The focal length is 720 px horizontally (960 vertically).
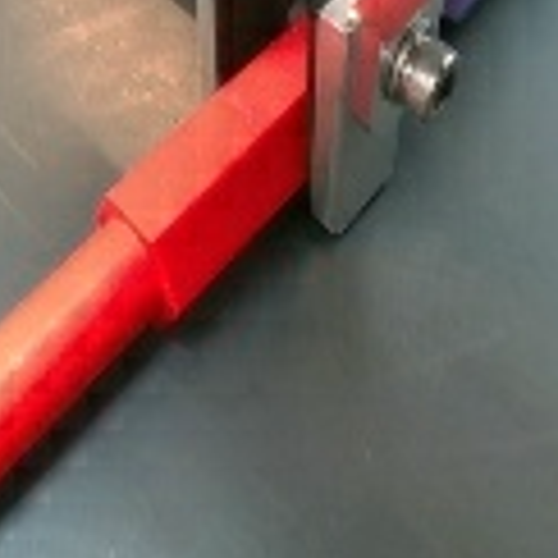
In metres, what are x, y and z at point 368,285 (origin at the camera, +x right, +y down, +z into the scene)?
(0.017, 0.001, 0.138)

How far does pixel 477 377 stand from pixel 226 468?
0.047 m

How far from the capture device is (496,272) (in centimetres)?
14.1

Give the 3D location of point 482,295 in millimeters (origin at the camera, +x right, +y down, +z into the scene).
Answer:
(39, 2, 139)

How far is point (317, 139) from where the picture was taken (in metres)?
0.134

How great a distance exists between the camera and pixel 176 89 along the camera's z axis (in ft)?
0.522

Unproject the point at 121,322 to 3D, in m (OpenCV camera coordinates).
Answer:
(-0.028, 0.006, 0.128)

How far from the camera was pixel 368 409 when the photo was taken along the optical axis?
0.414ft

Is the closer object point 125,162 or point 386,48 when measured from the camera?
point 386,48

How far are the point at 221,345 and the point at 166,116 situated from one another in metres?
0.045

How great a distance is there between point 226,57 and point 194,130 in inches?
0.73

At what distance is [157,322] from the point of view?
0.427 feet

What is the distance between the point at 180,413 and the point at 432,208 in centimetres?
6.1

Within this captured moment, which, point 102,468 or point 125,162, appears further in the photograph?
point 125,162

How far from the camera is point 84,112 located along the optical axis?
15.5 cm

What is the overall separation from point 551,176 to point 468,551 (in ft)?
0.223

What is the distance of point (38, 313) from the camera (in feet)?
0.402

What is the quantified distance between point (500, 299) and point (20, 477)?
91mm

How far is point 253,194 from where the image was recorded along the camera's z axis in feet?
0.451

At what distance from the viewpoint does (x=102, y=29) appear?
0.547ft

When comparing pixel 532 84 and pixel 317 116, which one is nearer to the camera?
pixel 317 116
